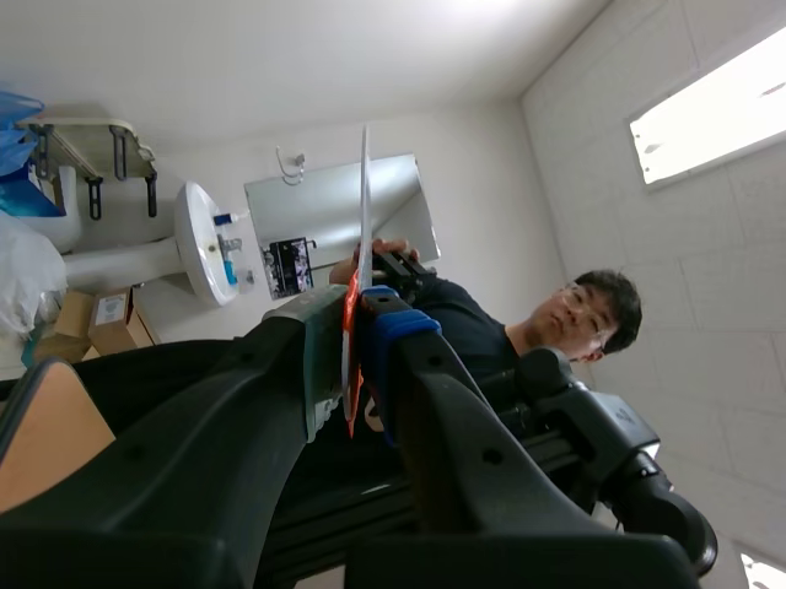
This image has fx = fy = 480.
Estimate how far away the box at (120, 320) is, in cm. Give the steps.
Physical size ~ 23.8 cm
Endpoints: (89, 328), (143, 315)
Size in pixels = sqrt((143 - 89)**2 + (328 - 315)**2) = 56 px
Depth = focal length * physical size / size in pixels = 480 * 23.8 / 56 = 204.0 cm
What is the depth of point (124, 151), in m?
1.714
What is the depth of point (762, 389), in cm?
156.8
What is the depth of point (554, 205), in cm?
244.1
